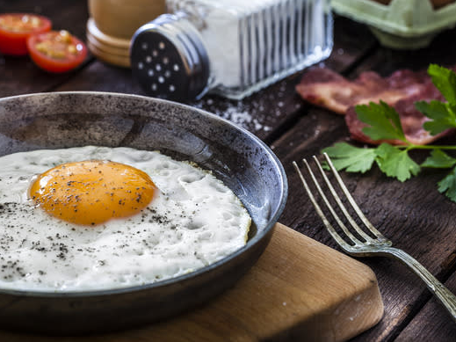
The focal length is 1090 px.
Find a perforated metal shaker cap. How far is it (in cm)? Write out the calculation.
Position in the image: (170, 59)
Edge pixels: (149, 22), (192, 99)
Apparent span = √((192 − 149)² + (99 − 22)²) = 88 px
Physical span ≈ 3.7 cm
Distance from the camera = focal length × physical span ÷ apparent span = 1090 × 3.7 ÷ 88 = 45.8 cm
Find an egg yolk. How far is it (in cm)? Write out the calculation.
Position in the image: (92, 191)
Edge pixels: (30, 192), (155, 190)
Apparent span = √((155 − 30)² + (192 − 190)²) = 125 px
Physical span ≈ 4.1 cm
Distance from the camera = focal length × physical span ÷ apparent span = 1090 × 4.1 ÷ 125 = 35.8 cm
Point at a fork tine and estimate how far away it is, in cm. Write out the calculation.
Position in the image: (341, 202)
Edge pixels: (315, 156), (366, 241)
Apparent span = √((366 − 315)² + (241 − 156)²) = 99 px
Physical span ≈ 3.3 cm
Distance from the camera = focal length × physical span ÷ apparent span = 1090 × 3.3 ÷ 99 = 36.3 cm
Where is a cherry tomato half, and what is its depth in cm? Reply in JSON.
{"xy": [16, 31], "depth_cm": 50.9}
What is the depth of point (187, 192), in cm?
36.5
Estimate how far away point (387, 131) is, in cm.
41.3
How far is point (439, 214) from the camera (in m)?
0.388
